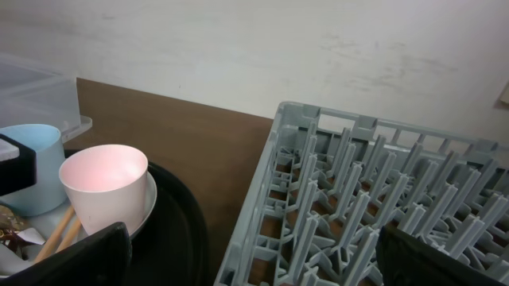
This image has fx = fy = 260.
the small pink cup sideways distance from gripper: Left 6in.
